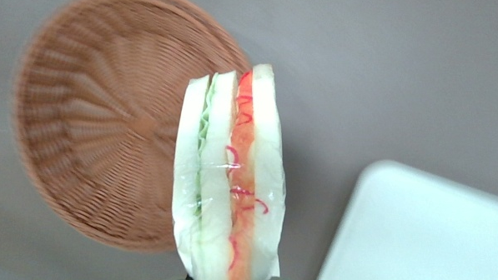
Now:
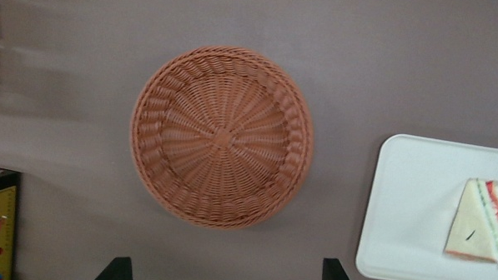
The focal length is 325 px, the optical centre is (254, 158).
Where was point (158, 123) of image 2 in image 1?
[62, 88]
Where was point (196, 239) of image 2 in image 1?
[97, 250]
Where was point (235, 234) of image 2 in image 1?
[147, 254]
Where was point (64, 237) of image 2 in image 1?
out of view
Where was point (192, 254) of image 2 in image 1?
[89, 268]
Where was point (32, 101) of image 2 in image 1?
out of view
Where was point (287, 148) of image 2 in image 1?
hidden
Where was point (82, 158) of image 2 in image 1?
out of view
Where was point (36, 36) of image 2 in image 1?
out of view
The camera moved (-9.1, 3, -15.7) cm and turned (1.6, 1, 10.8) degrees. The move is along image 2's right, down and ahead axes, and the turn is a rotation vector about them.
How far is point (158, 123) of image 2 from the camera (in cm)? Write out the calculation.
Match in image 1: (62, 88)
Lens distortion: small
Corrected for the turn = (62, 88) rotated by (-1.6, -1, -10.8) degrees = (46, 135)
Shift in x = 46 − 158 = -112 px
Pixels from centre = 46 − 254 = -208 px
Depth = (focal length × move right − pixels from centre × move ahead) ÷ shift = (325 × (-9.1) − (-208) × (-15.7)) ÷ (-112) = (-2957.5 − 3265.6) ÷ (-112) = -6223.1 ÷ (-112) = 55.6 cm
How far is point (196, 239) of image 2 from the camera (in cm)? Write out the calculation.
Match in image 1: (97, 250)
Lens distortion: small
Corrected for the turn = (97, 250) rotated by (-1.6, -1, -10.8) degrees = (110, 290)
Shift in x = 110 − 196 = -86 px
Pixels from centre = 110 − 254 = -144 px
Depth = (focal length × move right − pixels from centre × move ahead) ÷ shift = (325 × (-9.1) − (-144) × (-15.7)) ÷ (-86) = (-2957.5 − 2260.8) ÷ (-86) = -5218.3 ÷ (-86) = 60.7 cm
